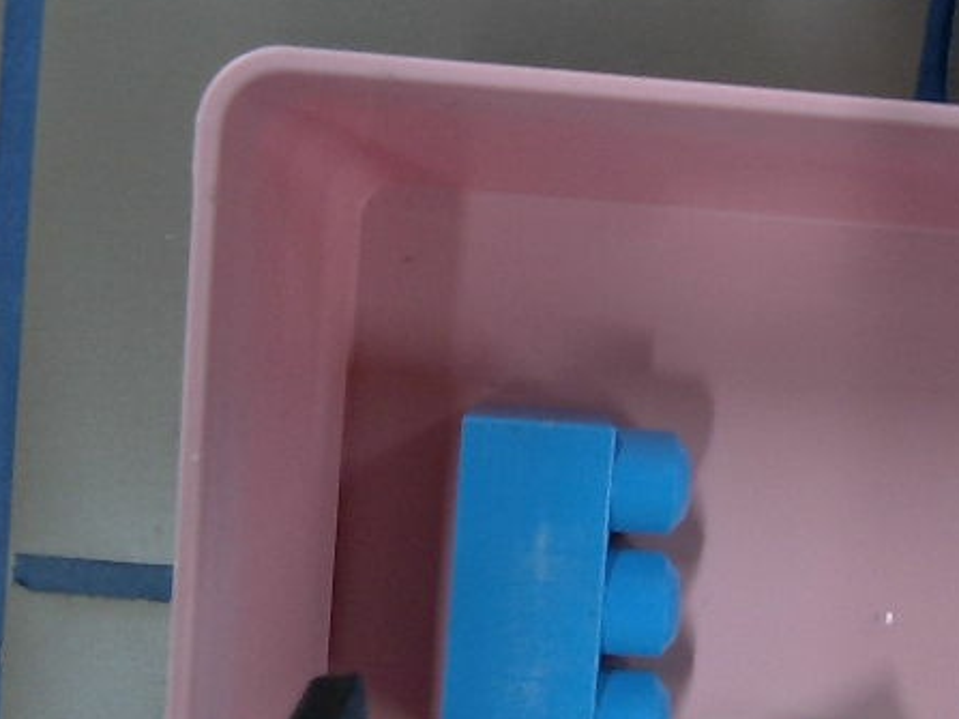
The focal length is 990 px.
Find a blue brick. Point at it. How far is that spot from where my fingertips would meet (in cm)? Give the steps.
Where the fingertips would meet: pixel (677, 689), depth ~ 16.0 cm
Blue brick: pixel (548, 597), depth ~ 26.5 cm
Forward = object depth - fingertip depth = 26.5 - 16.0 = 10.5 cm
Right of the fingertips ~ -2.6 cm
Down from the fingertips ~ 1.3 cm
Total distance = sqrt(forward**2 + right**2 + down**2) = sqrt(10.5**2 + (-2.6)**2 + 1.3**2) = 10.9 cm
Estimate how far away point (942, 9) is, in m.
0.318
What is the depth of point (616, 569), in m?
0.275
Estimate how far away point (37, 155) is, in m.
0.305
